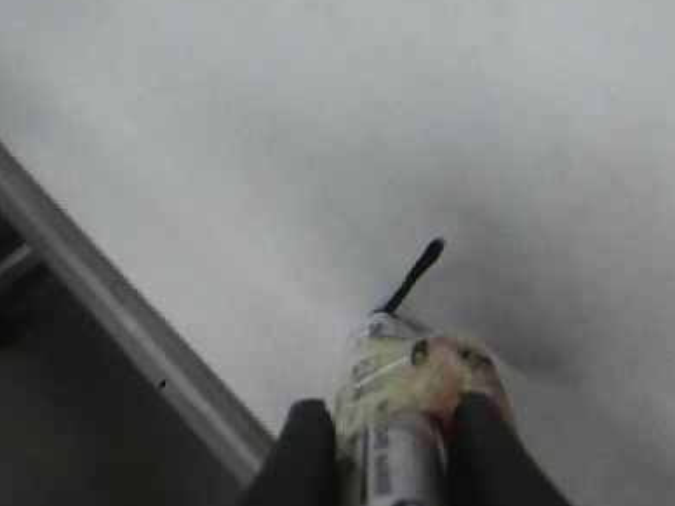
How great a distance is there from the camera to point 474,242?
7.35 inches

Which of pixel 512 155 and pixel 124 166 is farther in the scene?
pixel 124 166

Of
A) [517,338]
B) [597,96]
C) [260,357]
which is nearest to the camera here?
[597,96]

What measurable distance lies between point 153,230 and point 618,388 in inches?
5.65

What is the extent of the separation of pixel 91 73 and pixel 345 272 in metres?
0.106

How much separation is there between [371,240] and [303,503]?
12.2 centimetres

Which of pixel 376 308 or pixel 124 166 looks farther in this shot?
pixel 124 166

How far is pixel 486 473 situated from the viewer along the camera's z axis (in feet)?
0.298

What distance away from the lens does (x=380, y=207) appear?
20.1 cm

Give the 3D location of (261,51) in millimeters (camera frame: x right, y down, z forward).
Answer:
(-19, -50, 212)

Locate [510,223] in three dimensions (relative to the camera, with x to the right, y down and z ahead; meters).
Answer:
(0.037, -0.006, 0.179)

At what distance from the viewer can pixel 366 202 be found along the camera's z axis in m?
0.203

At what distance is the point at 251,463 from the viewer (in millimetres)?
241

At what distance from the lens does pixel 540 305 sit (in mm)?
179

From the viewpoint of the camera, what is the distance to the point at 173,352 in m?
0.258

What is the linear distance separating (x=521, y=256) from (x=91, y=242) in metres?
0.153

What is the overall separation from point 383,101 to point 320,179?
0.028 meters

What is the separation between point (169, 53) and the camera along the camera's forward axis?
234 millimetres

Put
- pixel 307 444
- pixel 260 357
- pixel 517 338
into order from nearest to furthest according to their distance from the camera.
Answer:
1. pixel 307 444
2. pixel 517 338
3. pixel 260 357

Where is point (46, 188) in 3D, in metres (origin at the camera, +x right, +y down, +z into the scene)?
(-0.095, -0.021, 0.287)

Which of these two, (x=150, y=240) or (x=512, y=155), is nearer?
(x=512, y=155)

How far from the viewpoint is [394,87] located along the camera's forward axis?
0.191m

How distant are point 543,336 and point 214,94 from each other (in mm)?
107
